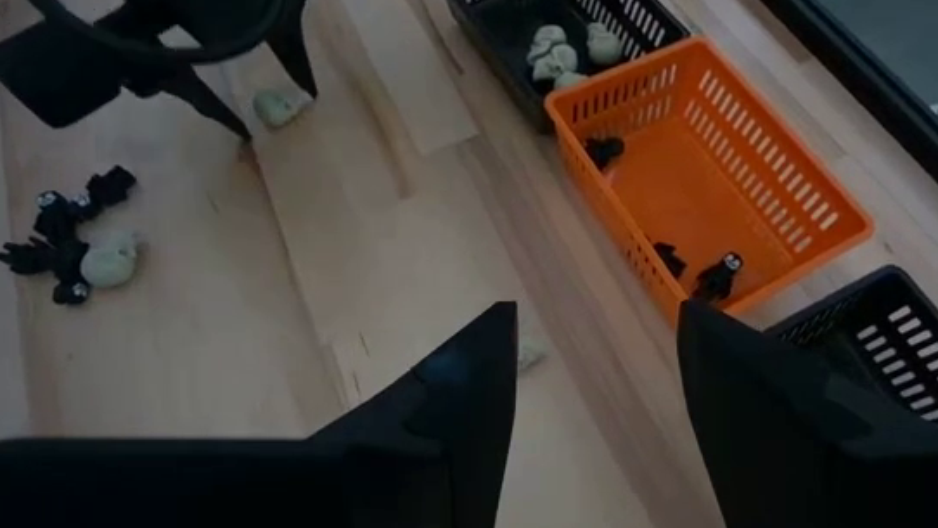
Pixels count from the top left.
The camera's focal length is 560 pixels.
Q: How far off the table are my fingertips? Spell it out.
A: twenty centimetres
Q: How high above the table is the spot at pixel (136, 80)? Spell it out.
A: eight centimetres
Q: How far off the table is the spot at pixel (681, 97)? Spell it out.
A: two centimetres
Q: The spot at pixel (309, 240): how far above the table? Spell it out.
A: zero centimetres
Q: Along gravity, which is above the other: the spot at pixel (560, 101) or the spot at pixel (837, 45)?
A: the spot at pixel (560, 101)
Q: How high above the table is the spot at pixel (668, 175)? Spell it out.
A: zero centimetres
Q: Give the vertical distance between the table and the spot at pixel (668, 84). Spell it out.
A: three centimetres
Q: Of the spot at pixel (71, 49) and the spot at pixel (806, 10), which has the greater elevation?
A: the spot at pixel (71, 49)
